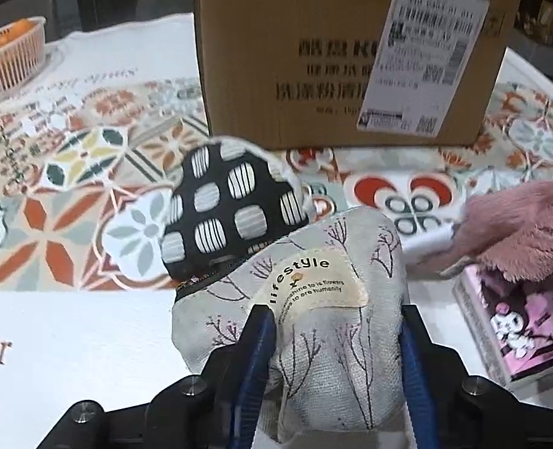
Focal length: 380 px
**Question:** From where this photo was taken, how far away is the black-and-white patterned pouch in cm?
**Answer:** 20.6 cm.

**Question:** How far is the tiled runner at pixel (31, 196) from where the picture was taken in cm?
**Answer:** 28.3 cm.

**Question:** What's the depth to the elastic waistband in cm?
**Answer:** No elastic waistband in this image.

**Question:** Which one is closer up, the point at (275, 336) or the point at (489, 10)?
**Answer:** The point at (275, 336).

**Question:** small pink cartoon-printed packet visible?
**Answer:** Yes.

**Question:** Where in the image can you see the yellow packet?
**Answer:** Not found.

